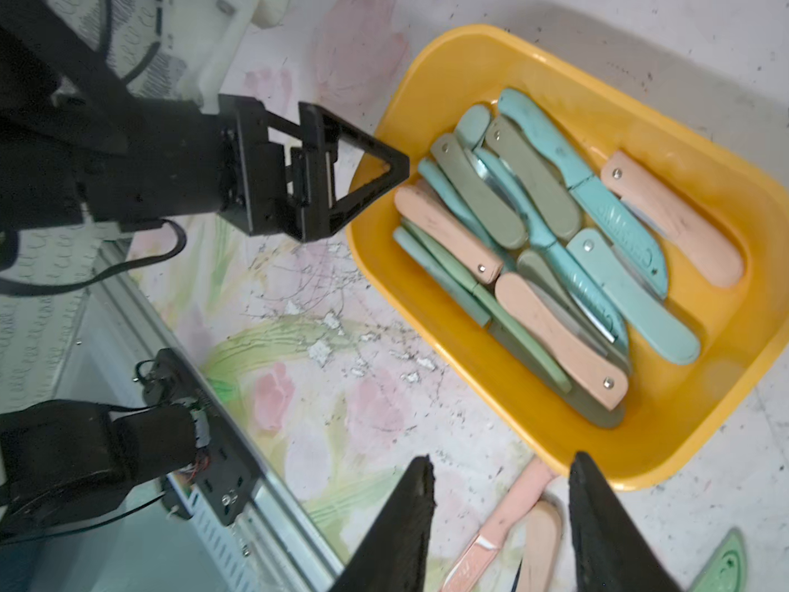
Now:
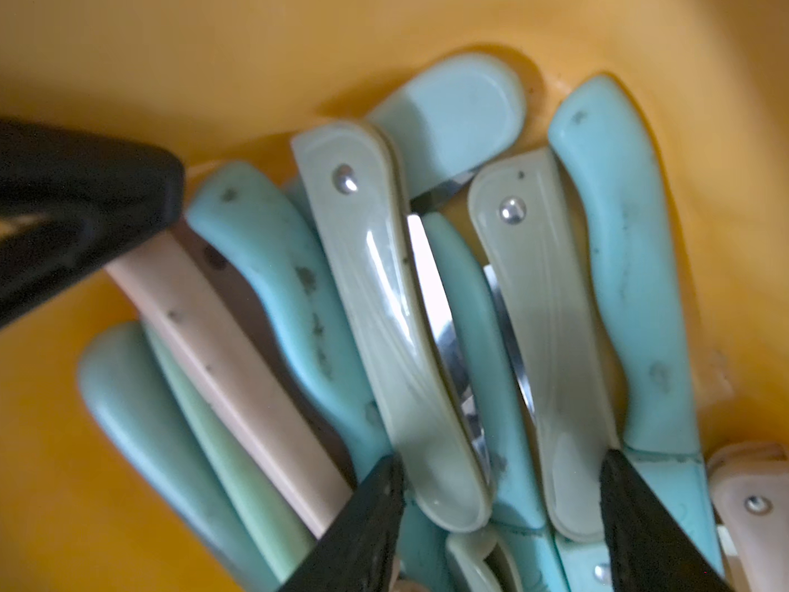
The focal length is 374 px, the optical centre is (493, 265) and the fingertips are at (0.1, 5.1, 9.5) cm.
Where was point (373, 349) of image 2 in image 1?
[468, 193]
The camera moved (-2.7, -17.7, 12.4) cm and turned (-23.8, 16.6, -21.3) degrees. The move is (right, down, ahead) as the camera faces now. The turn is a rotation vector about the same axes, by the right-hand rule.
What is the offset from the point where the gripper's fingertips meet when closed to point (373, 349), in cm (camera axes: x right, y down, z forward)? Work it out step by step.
Match in image 1: (468, 193)
Lens distortion: small
Without the rotation = (468, 193) rotated by (23.8, -16.6, 21.3) degrees = (409, -31)
Parallax in y = -31 − 349 = -380 px
Pixels from centre = -31 − 265 = -296 px
Depth = (focal length × move down − pixels from centre × move ahead) ÷ parallax = (374 × (-17.7) − (-296) × 12.4) ÷ (-380) = (-6619.8 − (-3670.4)) ÷ (-380) = -2949.4 ÷ (-380) = 7.8 cm
Right of the camera = (x − centre x) × depth ÷ focal length = (373 − 493) × 7.8 ÷ 374 = -2.5 cm
Down from the camera = (y − centre y) × depth ÷ focal length = (349 − 265) × 7.8 ÷ 374 = 1.8 cm
Offset = (right, down, depth) − fingertips = (-2.5, 1.8, 7.8) − (0.1, 5.1, 9.5) = (-2.6, -3.3, -1.7) cm
Between the fingers? no
